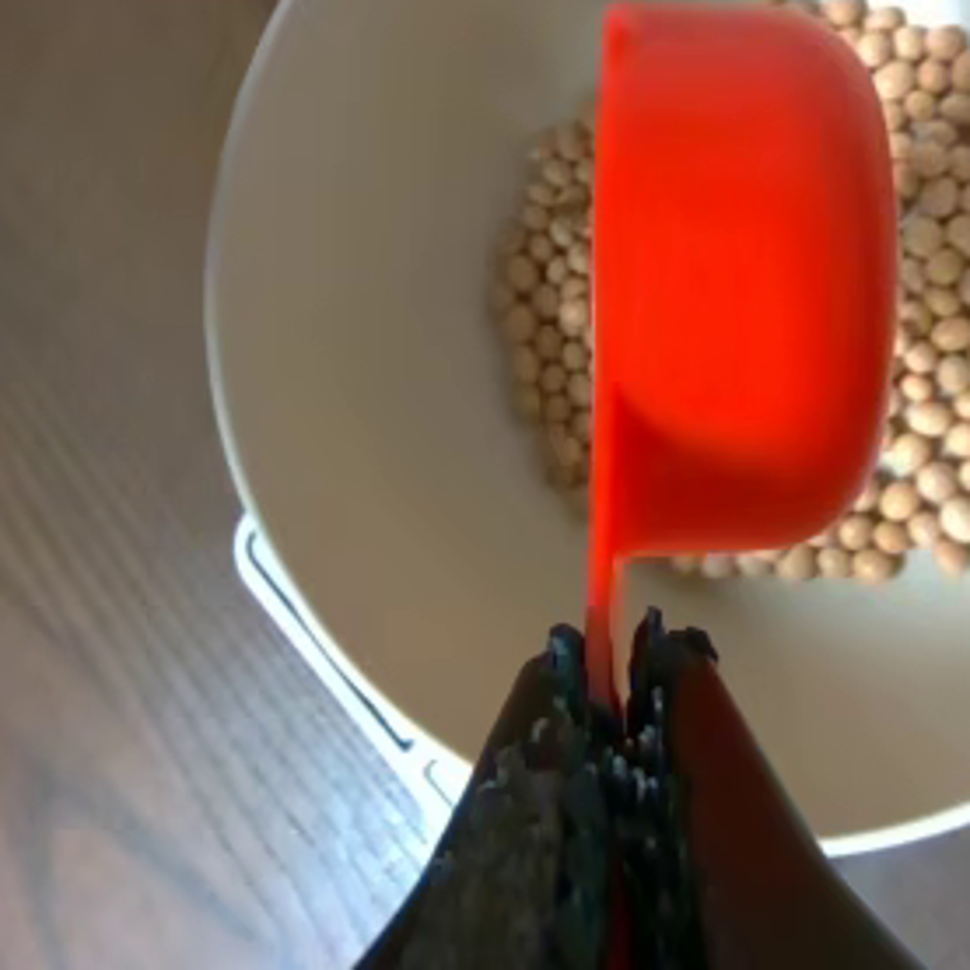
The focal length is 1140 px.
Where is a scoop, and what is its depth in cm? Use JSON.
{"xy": [747, 218], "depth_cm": 9.6}
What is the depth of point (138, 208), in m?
0.337
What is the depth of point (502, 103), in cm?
22.6
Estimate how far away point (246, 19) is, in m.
0.329
